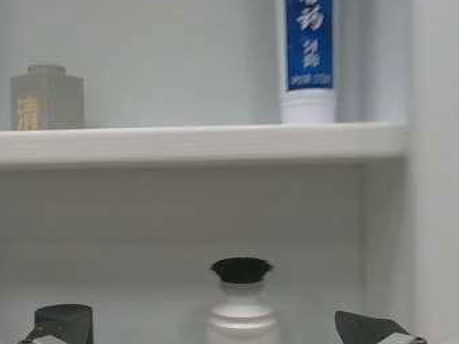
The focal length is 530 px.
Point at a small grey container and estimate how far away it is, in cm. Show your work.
Pixel: (48, 99)
Opposite edges: (11, 98), (83, 98)
Size in pixels = 83 − 11 = 72 px
True size ≈ 4.3 cm
Depth = focal length × true size / size in pixels = 530 × 4.3 / 72 = 31.7 cm
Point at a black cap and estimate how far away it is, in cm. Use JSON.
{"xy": [240, 271], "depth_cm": 29.8}
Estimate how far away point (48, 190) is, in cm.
37.0
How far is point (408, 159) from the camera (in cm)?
25.2
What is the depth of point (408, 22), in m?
0.248
